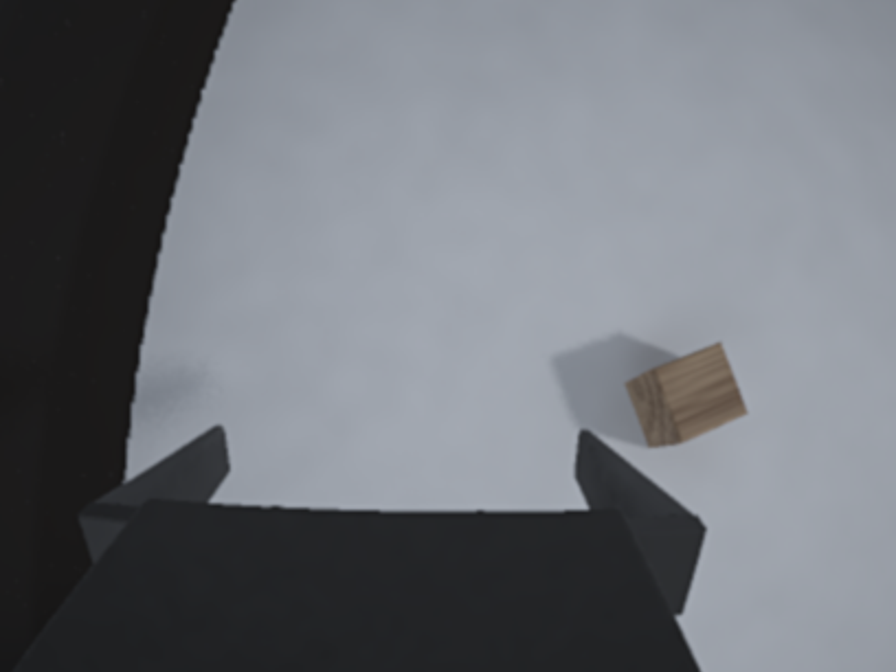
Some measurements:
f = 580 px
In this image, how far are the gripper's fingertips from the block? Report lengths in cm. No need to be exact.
16
